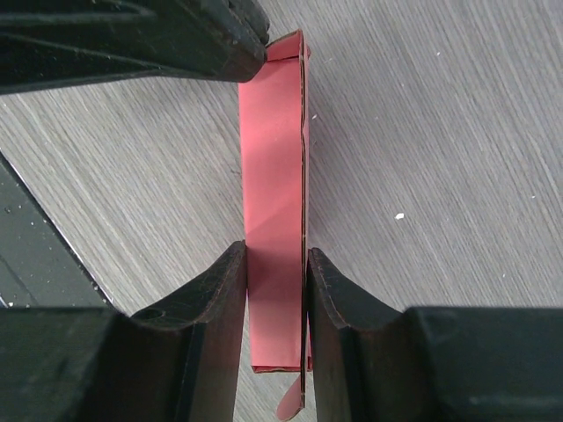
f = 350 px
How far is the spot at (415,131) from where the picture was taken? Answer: Approx. 8.0 in
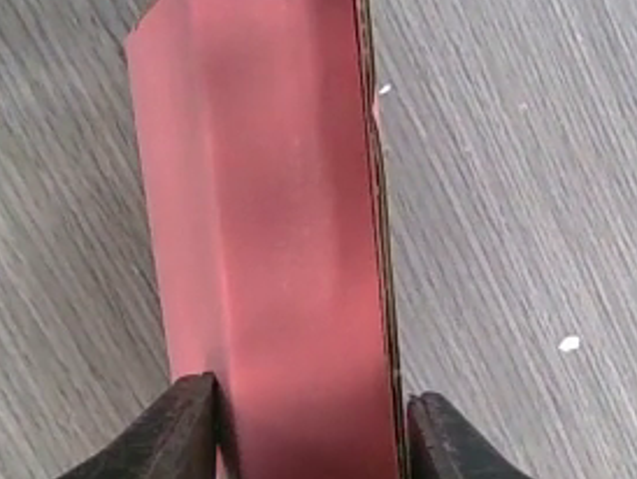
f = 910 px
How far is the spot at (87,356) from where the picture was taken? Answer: Approx. 7.9 in
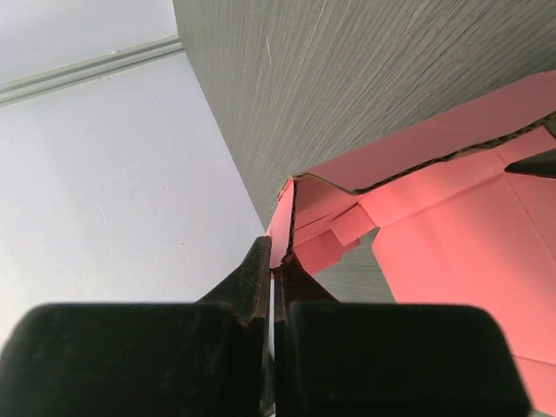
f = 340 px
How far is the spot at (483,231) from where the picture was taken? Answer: Approx. 5.9 in
